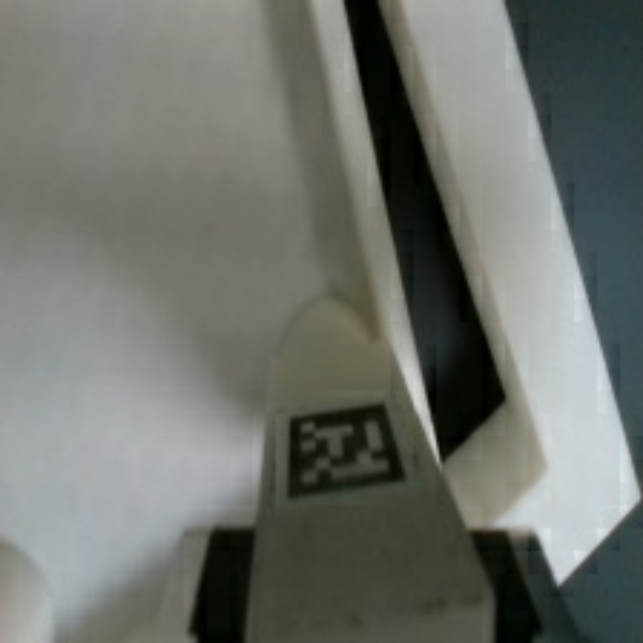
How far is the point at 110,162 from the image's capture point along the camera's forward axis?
0.110 m

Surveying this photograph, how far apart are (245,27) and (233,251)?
30mm

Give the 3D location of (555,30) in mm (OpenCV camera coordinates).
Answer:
(66, -47, 131)

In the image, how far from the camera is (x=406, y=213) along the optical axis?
0.407 ft

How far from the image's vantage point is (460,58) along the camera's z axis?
0.352 feet

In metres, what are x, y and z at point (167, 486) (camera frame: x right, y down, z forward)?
(-0.043, 0.026, 0.122)

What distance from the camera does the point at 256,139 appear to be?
11.0 cm

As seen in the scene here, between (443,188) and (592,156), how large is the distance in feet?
0.179

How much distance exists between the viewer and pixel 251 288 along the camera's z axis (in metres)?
0.116

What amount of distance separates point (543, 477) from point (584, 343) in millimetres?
23

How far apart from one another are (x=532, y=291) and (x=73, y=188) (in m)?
0.112

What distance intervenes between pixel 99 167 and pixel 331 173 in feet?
0.184

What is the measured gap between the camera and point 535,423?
0.398ft

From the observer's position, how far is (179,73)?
4.22 inches

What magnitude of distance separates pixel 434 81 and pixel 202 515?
8.7cm

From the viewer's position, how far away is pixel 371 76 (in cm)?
11.6

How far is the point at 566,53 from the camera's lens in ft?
0.435

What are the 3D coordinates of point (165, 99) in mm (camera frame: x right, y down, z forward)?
(-38, -29, 108)
